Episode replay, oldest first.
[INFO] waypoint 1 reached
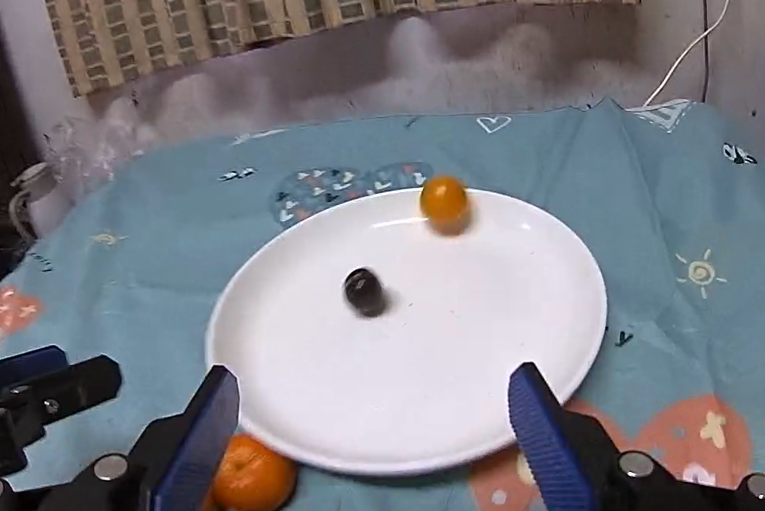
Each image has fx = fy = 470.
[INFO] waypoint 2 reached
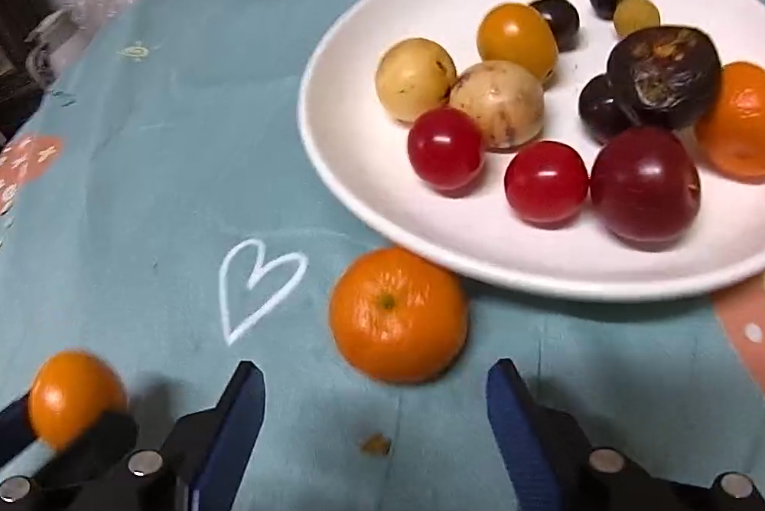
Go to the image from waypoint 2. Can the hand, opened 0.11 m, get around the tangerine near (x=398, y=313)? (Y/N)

Y

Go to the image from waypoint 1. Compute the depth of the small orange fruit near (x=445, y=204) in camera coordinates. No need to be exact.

0.36 m or so.

